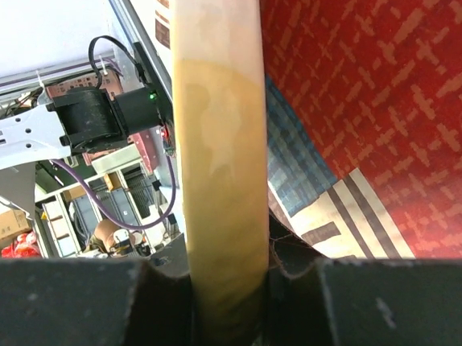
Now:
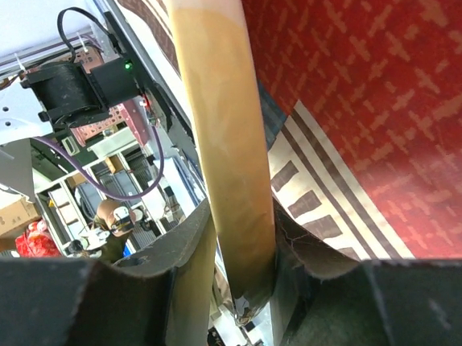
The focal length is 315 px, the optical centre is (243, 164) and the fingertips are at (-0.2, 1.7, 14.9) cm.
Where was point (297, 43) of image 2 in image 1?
[368, 117]
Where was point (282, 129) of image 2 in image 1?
[328, 190]
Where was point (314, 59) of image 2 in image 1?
[386, 135]
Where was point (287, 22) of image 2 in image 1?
[358, 92]
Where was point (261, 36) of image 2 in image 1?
[322, 100]
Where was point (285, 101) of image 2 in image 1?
[339, 166]
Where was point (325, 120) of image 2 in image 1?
[387, 193]
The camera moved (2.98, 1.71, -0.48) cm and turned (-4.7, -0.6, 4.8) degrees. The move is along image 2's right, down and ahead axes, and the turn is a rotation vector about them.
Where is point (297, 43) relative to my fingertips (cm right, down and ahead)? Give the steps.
Match in image 1: (368, 117)
Lens distortion: small
With the camera's turn undone = (368, 117) rotated by (4.7, 0.6, -4.8) degrees = (368, 79)
Shift in x = 368 - 297 = 71 px
Pixels from centre = 368 - 243 = 125 px
Depth = (focal length * move right - pixels from centre * move ahead) / shift = (315 * 2.98 - 125 * (-0.48)) / 71 = (938.7 - (-60)) / 71 = 998.7 / 71 = 14.1 cm
Right of the camera = (x - centre x) * depth / focal length = (297 - 243) * 14.1 / 315 = 2.4 cm
Down from the camera = (y - centre y) * depth / focal length = (43 - 164) * 14.1 / 315 = -5.4 cm
From the fingertips = (right, down, depth) - fingertips = (2.4, -5.4, 14.1) - (-0.2, 1.7, 14.9) = (2.6, -7.1, -0.8) cm
Would closing now pinch that exact spot? no
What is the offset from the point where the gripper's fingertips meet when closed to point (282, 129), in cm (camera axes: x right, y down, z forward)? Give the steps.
Match in image 1: (328, 190)
Lens distortion: small
With the camera's turn undone = (328, 190) rotated by (4.7, 0.6, -4.8) degrees = (332, 157)
Shift in x = 332 - 282 = 50 px
Pixels from centre = 332 - 243 = 89 px
Depth = (focal length * move right - pixels from centre * move ahead) / shift = (315 * 2.98 - 89 * (-0.48)) / 50 = (938.7 - (-42.72)) / 50 = 981.42 / 50 = 19.6 cm
Right of the camera = (x - centre x) * depth / focal length = (282 - 243) * 19.6 / 315 = 2.4 cm
Down from the camera = (y - centre y) * depth / focal length = (129 - 164) * 19.6 / 315 = -2.2 cm
From the fingertips = (right, down, depth) - fingertips = (2.4, -2.2, 19.6) - (-0.2, 1.7, 14.9) = (2.6, -3.9, 4.7) cm
Would closing now pinch that exact spot? no
